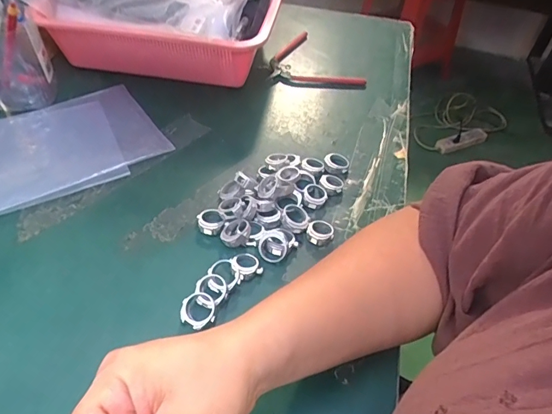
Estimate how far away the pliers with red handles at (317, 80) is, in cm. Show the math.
Endpoints: (269, 68), (365, 79)
True size ≈ 13.7 cm
Size in the image = √((365 - 269)² + (79 - 68)²) = 97 px
Focal length ≈ 420 px
Depth = focal length × true size / size in the image = 420 × 13.7 / 97 = 59.3 cm
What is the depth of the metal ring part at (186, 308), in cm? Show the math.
Endpoints: (197, 292), (197, 330)
True size ≈ 3.1 cm
Size in the image = 330 - 292 = 38 px
Depth = focal length × true size / size in the image = 420 × 3.1 / 38 = 34.3 cm
